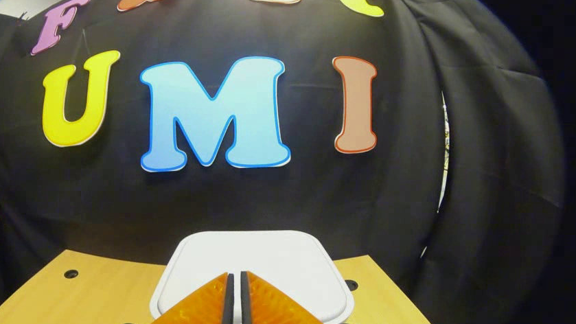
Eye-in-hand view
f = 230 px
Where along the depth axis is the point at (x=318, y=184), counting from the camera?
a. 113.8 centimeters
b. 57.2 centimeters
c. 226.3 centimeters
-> b
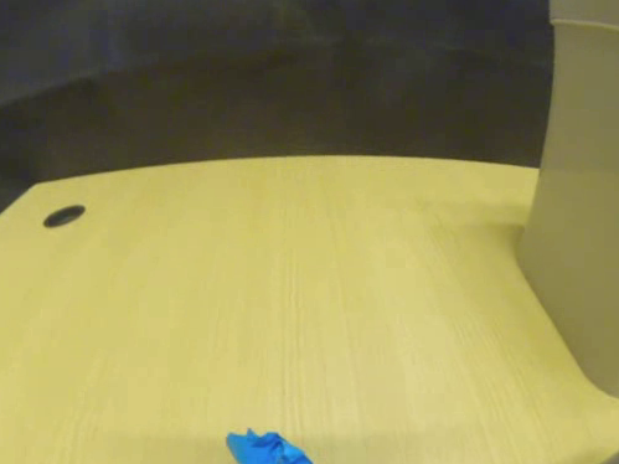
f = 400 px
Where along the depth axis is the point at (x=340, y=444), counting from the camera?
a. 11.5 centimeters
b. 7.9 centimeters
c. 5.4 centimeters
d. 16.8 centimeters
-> d
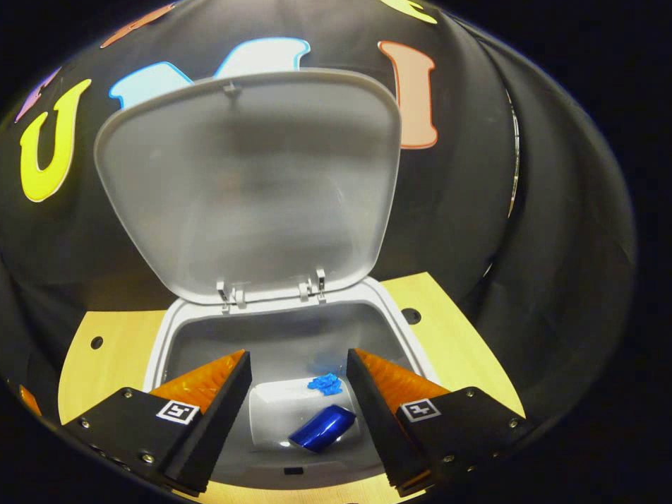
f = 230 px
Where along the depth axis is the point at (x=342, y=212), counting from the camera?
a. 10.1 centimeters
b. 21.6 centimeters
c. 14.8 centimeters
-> c
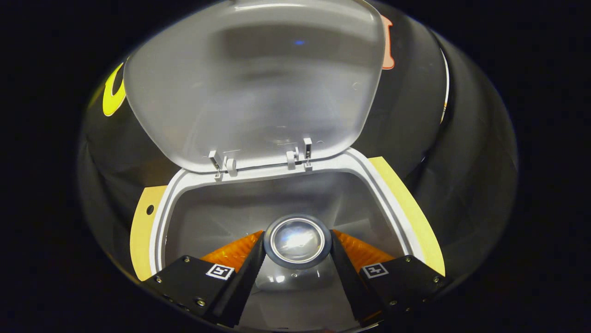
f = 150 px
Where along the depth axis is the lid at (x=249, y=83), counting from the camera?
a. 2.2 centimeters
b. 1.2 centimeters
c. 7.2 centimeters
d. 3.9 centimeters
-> c
